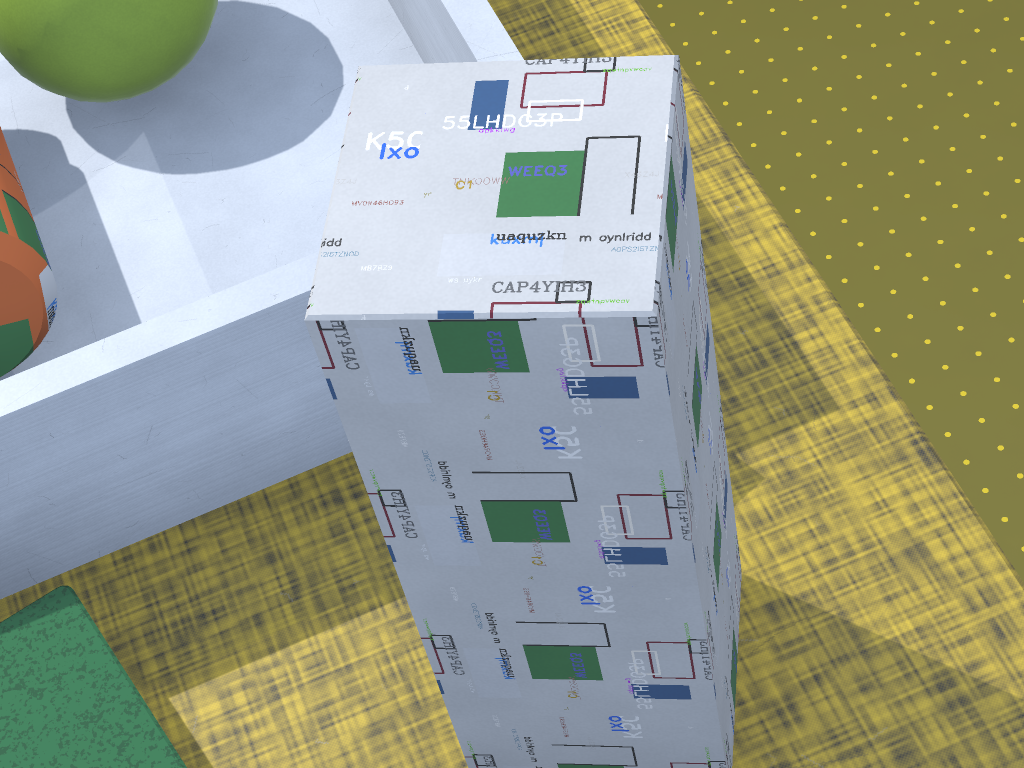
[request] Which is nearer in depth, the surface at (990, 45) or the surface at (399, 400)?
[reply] The surface at (399, 400)
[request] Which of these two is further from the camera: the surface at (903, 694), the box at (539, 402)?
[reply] The surface at (903, 694)
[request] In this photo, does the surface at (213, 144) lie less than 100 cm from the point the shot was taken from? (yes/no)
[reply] Yes
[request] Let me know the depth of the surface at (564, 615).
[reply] ~48 cm
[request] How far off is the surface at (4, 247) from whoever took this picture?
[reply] ~63 cm
